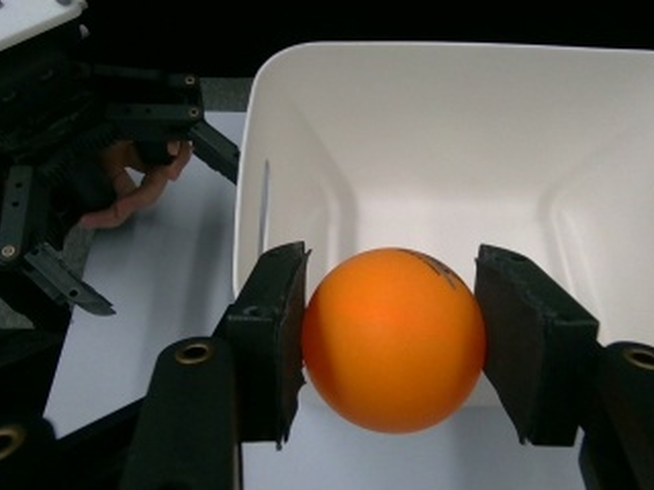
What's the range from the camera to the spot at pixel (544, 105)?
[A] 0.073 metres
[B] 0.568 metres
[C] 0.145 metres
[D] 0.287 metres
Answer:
D
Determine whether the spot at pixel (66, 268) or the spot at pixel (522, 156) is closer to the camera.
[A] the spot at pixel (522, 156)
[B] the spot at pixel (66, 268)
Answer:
B
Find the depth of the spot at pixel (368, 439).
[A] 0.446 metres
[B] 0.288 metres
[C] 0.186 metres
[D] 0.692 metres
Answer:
B
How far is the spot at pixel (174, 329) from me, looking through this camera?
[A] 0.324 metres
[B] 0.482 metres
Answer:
A
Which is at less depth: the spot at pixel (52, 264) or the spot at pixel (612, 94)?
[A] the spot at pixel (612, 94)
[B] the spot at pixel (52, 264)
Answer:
B
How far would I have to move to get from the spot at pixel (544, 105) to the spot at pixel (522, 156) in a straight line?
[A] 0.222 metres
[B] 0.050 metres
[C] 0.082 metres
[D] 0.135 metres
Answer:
B
